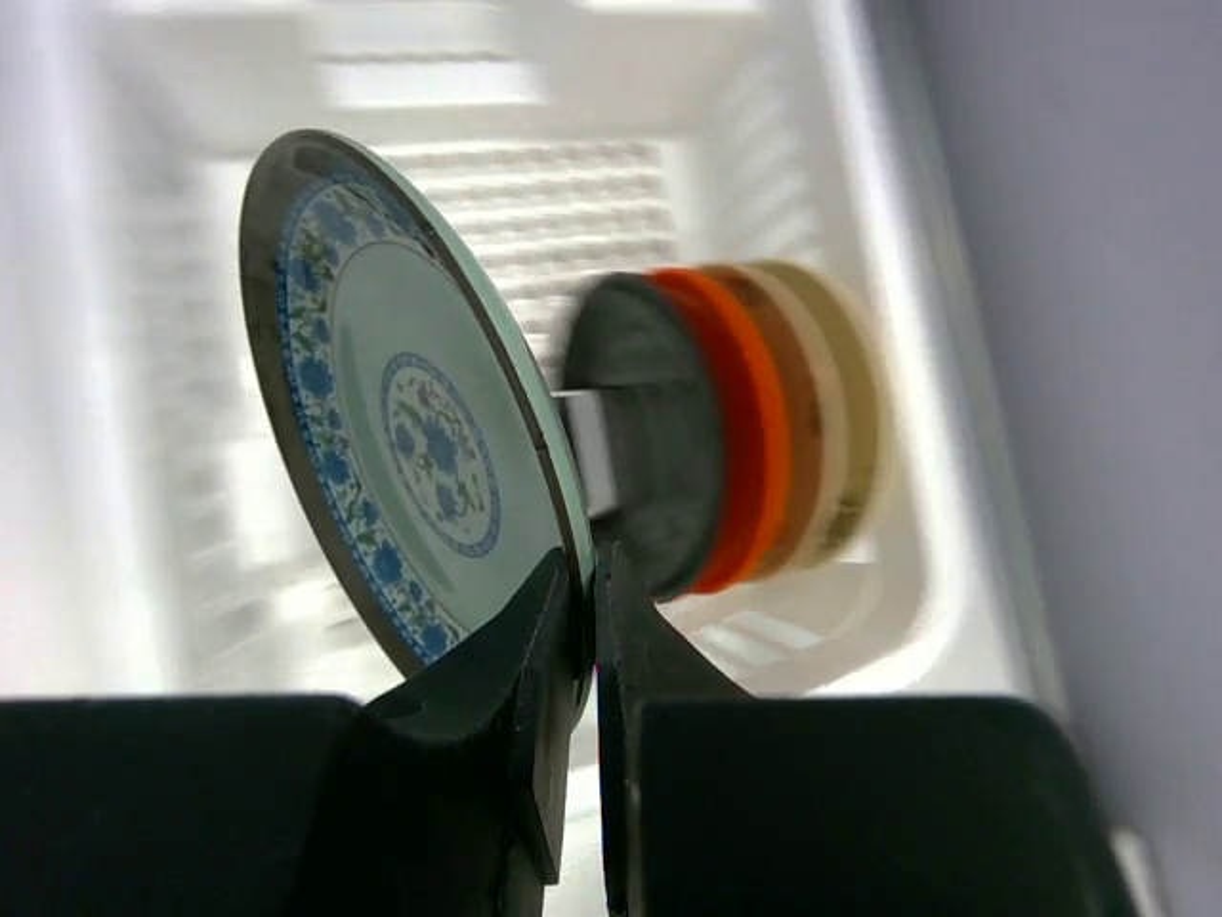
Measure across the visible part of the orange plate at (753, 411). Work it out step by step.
Physical size ≈ 12.4 cm
Opposite edges: (711, 280), (750, 571)
Size in the image = sqrt((750 - 711)^2 + (571 - 280)^2) = 294 px
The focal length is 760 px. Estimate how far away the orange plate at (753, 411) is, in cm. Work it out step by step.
Depth = focal length * physical size / size in the image = 760 * 12.4 / 294 = 32.1 cm
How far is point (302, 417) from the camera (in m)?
0.220
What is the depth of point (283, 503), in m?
0.373
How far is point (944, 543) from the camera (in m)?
0.317
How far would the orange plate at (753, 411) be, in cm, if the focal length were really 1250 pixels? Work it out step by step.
Depth = focal length * physical size / size in the image = 1250 * 12.4 / 294 = 52.7 cm
